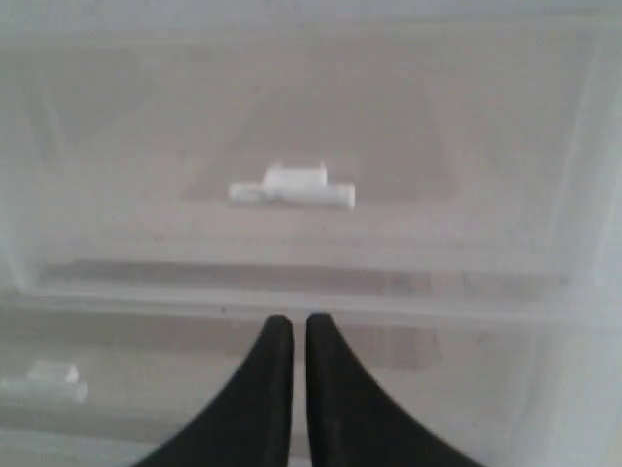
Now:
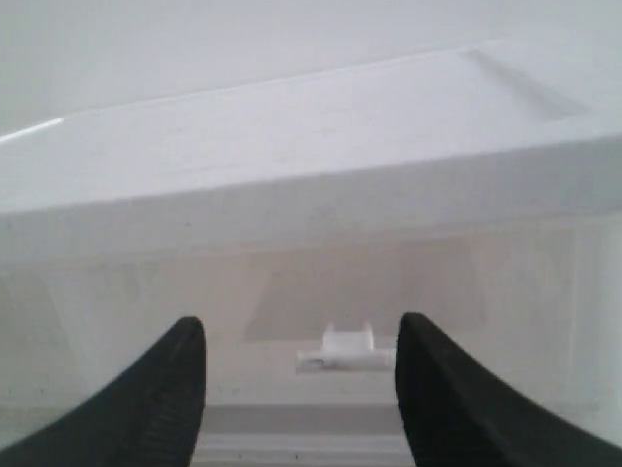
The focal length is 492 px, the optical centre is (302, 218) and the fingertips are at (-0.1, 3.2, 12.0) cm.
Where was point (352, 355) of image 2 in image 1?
[299, 189]
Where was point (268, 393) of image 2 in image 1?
[205, 250]
